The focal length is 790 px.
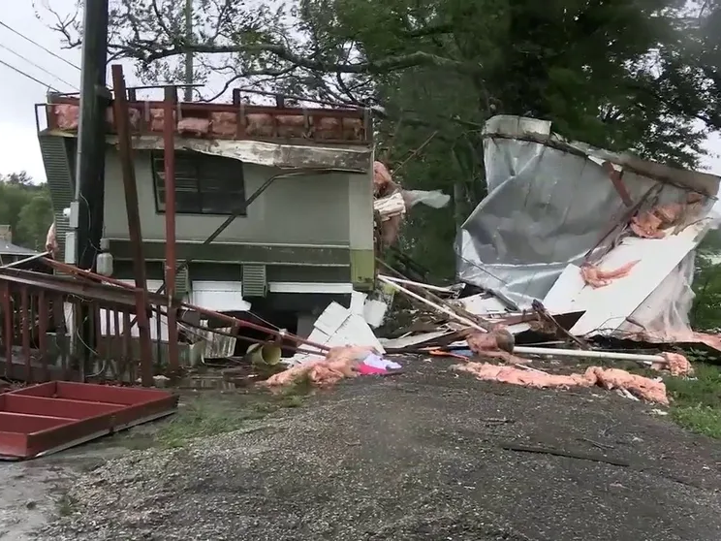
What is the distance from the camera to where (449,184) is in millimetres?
20619

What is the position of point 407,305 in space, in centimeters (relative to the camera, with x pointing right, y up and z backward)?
(82, -62, -1365)

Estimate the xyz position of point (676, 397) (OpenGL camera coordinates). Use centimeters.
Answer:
(354, -143, -865)

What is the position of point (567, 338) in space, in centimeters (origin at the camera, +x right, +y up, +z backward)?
(301, -99, -1129)

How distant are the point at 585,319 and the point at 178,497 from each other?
29.1 ft

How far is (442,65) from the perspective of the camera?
1656 centimetres

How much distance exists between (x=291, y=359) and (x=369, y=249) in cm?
227

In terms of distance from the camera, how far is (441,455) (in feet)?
16.5

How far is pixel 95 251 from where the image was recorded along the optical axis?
31.4 ft

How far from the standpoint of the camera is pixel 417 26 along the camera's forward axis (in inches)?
719

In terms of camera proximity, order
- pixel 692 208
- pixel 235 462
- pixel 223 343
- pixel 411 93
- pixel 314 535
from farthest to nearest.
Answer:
pixel 411 93
pixel 692 208
pixel 223 343
pixel 235 462
pixel 314 535

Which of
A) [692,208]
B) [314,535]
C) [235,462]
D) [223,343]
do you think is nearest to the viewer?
[314,535]

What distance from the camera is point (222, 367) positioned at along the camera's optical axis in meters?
9.54

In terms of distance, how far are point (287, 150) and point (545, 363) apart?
4.40 metres

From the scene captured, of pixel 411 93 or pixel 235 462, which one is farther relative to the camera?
pixel 411 93

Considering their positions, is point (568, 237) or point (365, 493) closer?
point (365, 493)

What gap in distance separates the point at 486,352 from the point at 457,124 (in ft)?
26.6

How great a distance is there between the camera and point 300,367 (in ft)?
28.0

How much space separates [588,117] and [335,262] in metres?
6.58

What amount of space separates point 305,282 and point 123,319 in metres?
3.68

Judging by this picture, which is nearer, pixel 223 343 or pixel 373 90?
pixel 223 343

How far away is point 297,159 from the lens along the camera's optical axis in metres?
10.4

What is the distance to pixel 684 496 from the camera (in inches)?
179
